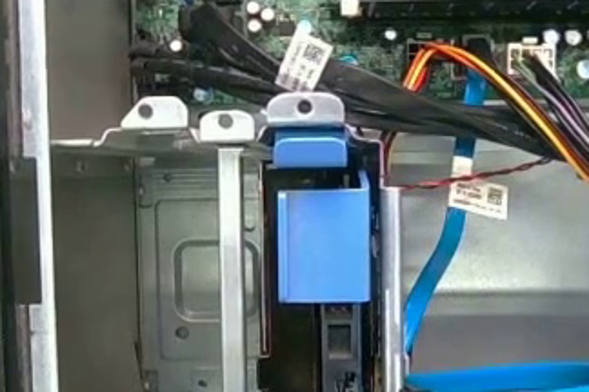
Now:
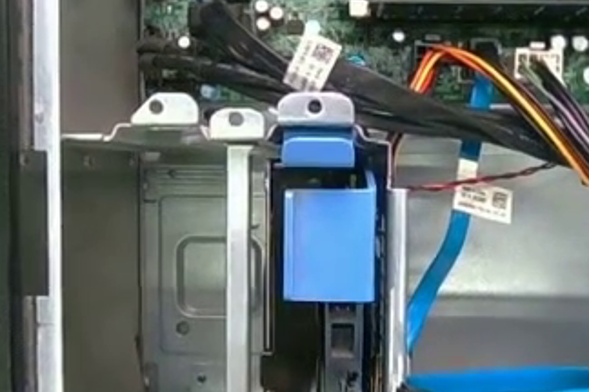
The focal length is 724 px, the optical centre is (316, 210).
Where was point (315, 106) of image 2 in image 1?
[305, 106]
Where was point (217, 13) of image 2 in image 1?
[207, 16]
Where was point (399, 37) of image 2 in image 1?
[391, 35]
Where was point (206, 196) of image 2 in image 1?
[202, 200]
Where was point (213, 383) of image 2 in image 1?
[214, 388]
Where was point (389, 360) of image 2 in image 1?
[387, 360]
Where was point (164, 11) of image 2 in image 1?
[155, 15]
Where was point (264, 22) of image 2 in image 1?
[255, 24]
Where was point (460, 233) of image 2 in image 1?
[456, 230]
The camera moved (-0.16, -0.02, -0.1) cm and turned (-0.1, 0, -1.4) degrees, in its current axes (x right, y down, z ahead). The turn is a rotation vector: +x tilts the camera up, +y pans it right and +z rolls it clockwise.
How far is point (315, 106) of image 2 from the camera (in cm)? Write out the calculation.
Match in image 1: (305, 106)
Lens distortion: small
Corrected for the turn = (305, 106) rotated by (0.1, 0, 1.4) degrees = (308, 104)
Disparity in x = 308 − 315 = -7 px, too small to triangulate
Depth by eye ≈ 16.5 cm
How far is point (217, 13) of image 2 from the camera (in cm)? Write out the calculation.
Match in image 1: (207, 16)
Lens distortion: small
Corrected for the turn = (207, 16) rotated by (0.1, 0, 1.4) degrees = (212, 12)
Disparity in x = 212 − 217 = -5 px, too small to triangulate
Depth by eye ≈ 25.4 cm
